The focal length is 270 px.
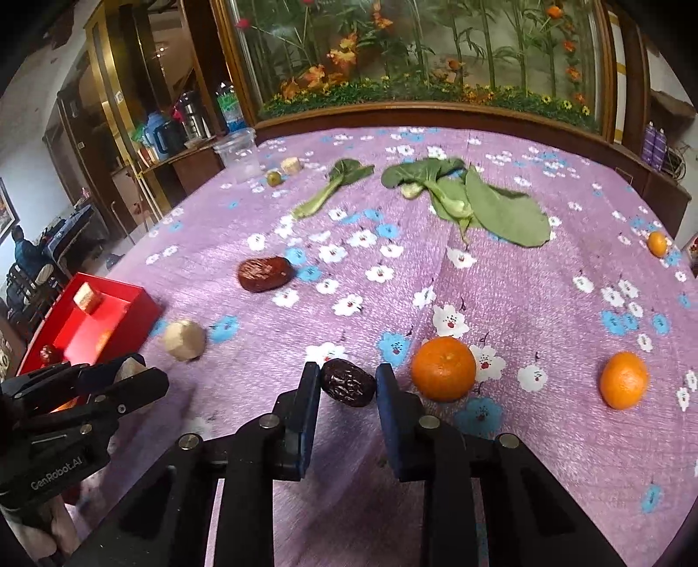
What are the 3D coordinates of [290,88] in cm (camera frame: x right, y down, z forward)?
(-26.9, -106.1, 100.7)

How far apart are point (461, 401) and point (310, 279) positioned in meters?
0.140

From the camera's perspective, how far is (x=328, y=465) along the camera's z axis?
11.6 centimetres

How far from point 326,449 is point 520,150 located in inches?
21.32

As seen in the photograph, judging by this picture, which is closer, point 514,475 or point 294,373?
point 514,475

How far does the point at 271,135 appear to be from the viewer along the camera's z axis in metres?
1.175

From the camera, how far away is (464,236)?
210 mm

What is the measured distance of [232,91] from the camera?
0.992m

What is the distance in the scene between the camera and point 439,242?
21.1 cm

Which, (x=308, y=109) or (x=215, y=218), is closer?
(x=215, y=218)

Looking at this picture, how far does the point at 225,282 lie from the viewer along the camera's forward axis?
0.226 m

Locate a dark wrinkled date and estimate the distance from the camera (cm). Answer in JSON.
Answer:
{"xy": [347, 383], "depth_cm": 11.7}

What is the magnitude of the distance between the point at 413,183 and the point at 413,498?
296 millimetres

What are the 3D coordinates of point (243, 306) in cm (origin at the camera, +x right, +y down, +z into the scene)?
(-8.1, 0.4, 20.3)

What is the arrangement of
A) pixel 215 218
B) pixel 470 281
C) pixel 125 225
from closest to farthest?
1. pixel 470 281
2. pixel 215 218
3. pixel 125 225

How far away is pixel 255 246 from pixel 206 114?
1.641 m

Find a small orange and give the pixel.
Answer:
(657, 242)

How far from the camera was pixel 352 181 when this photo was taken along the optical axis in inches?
12.51

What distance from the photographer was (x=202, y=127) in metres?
1.281
